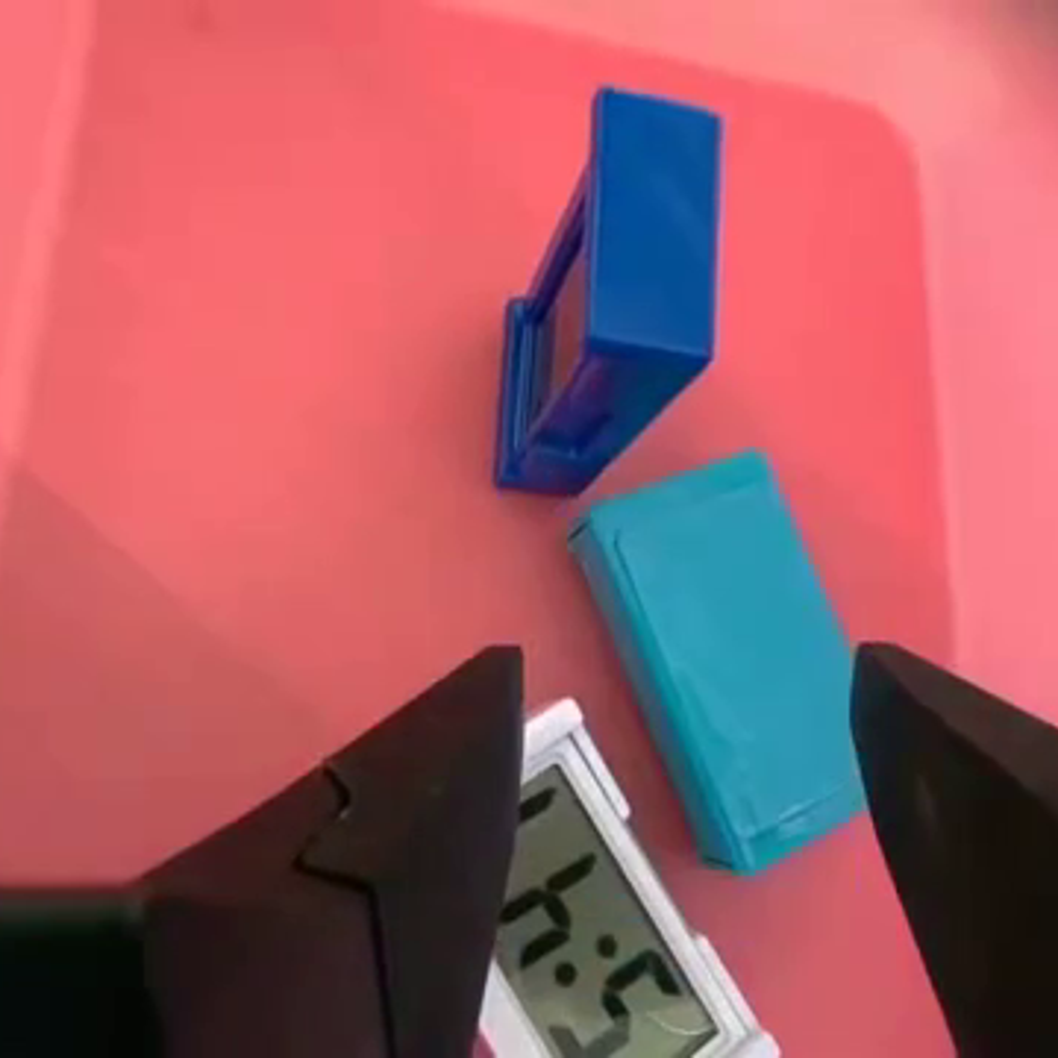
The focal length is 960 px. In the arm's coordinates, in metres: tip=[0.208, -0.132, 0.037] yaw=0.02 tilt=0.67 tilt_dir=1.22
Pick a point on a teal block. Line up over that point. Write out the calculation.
Teal block: at (730, 653)
Where the gripper would land: (582, 716)
Offset right in the picture: about 0.020 m
Offset up in the picture: about 0.010 m
Picture right, in the arm's axes = (cos(yaw), sin(yaw)) = (cos(0.02), sin(0.02)) = (1.000, 0.020)
Picture up, in the arm's axes = (-sin(yaw), cos(yaw)) = (-0.020, 1.000)
Move = offset right * picture right + offset up * picture up = 0.020 * (1.000, 0.020) + 0.010 * (-0.020, 1.000) = (0.020, 0.010) m
Target = tip + move = (0.208, -0.132) + (0.020, 0.010) = (0.228, -0.122) m
Length of the move = sqrt(0.020^2 + 0.010^2) = 0.022 m
Lined up before moving (within 0.02 m)? 0.022 >= 0.02, so no
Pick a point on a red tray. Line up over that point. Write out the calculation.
Red tray: at (119, 442)
Where the gripper would land: (582, 716)
Offset right in the picture: about -0.075 m
Offset up in the picture: about 0.042 m
Picture right, in the arm's axes = (cos(yaw), sin(yaw)) = (cos(0.02), sin(0.02)) = (1.000, 0.020)
Picture up, in the arm's axes = (-sin(yaw), cos(yaw)) = (-0.020, 1.000)
Move = offset right * picture right + offset up * picture up = -0.075 * (1.000, 0.020) + 0.042 * (-0.020, 1.000) = (-0.076, 0.041) m
Target = tip + move = (0.208, -0.132) + (-0.076, 0.041) = (0.132, -0.091) m
Length of the move = sqrt((-0.076)^2 + 0.041^2) = 0.086 m
Lined up before moving (within 0.02 m)? 0.086 >= 0.02, so no
